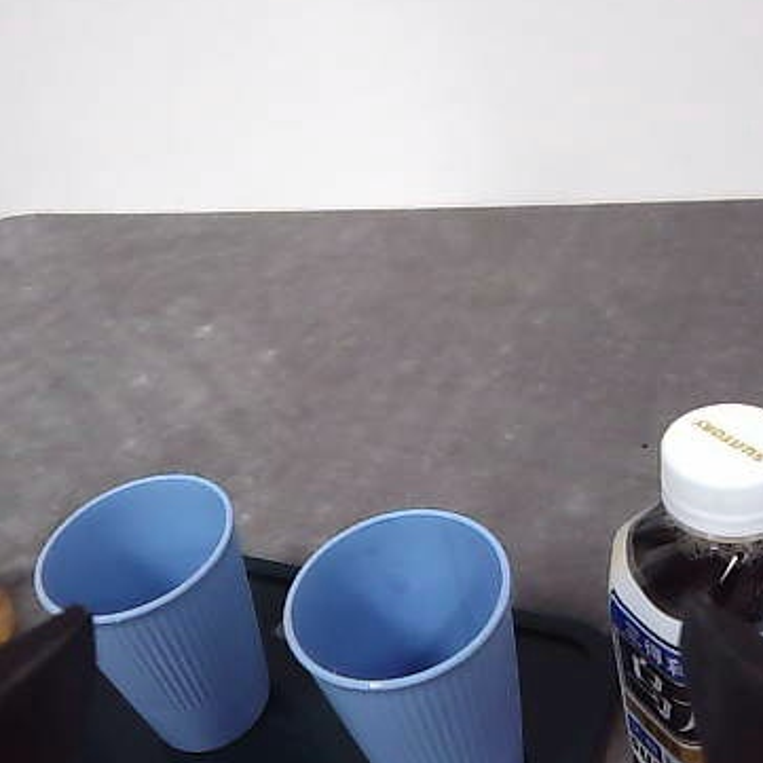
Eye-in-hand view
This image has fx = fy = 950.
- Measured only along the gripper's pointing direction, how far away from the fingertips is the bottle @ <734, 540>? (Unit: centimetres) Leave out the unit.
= 8.9
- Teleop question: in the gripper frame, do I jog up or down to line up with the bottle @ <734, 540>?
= down
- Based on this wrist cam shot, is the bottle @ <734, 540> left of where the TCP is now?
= No
